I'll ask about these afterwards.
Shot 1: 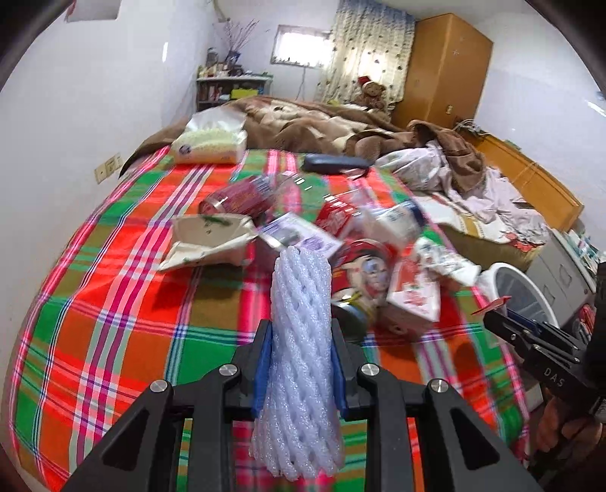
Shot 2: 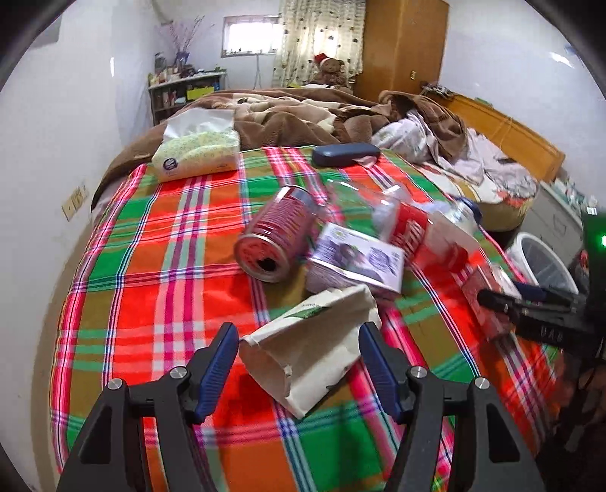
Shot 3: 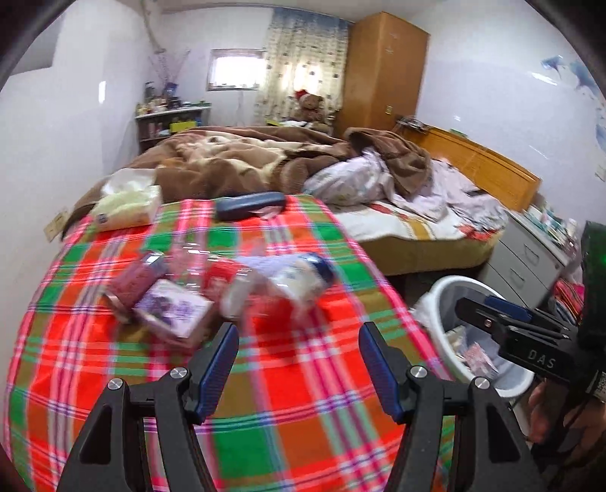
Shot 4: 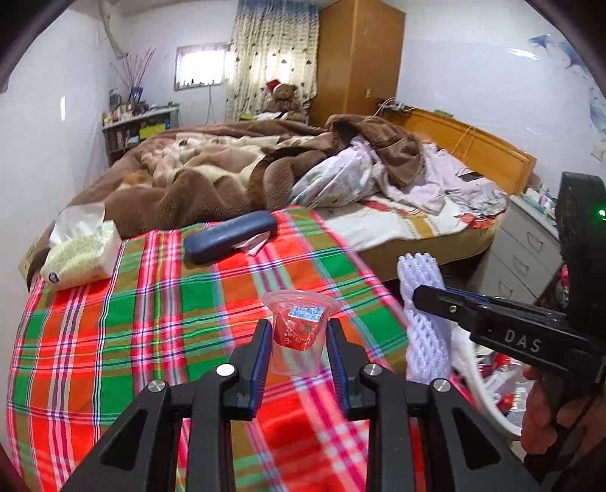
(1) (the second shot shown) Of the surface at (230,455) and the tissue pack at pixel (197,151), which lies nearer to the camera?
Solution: The surface at (230,455), I think.
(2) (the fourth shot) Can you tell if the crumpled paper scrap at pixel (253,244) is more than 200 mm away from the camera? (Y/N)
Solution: Y
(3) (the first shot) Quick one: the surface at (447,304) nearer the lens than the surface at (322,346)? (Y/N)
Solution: N
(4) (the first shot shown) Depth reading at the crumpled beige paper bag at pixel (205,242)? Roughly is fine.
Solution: 204 mm from the camera.
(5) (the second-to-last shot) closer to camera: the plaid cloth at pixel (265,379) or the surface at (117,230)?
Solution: It looks like the plaid cloth at pixel (265,379) is nearer.
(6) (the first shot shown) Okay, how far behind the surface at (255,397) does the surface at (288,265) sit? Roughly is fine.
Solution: About 53 mm further away.
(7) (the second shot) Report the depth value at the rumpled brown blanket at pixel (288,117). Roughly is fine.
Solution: It's about 514 mm away.
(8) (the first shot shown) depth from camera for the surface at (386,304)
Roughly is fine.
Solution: Roughly 180 mm from the viewpoint.
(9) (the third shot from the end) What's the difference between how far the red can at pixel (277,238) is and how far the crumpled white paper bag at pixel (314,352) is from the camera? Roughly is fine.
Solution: 37 mm, approximately.
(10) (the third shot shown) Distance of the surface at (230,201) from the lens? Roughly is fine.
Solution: It's roughly 403 mm from the lens.
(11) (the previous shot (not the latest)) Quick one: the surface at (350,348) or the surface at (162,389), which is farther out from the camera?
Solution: The surface at (350,348), it's more distant.
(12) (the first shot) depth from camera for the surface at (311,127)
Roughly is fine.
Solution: Maybe 747 mm.
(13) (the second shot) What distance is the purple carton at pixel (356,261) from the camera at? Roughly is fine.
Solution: Looks like 168 mm.
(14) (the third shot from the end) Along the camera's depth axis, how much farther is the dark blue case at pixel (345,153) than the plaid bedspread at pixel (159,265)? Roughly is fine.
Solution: 162 mm more distance.
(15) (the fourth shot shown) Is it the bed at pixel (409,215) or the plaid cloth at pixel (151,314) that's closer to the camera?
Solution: Should be the plaid cloth.
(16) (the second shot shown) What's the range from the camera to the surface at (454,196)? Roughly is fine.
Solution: The surface at (454,196) sits about 631 mm away.
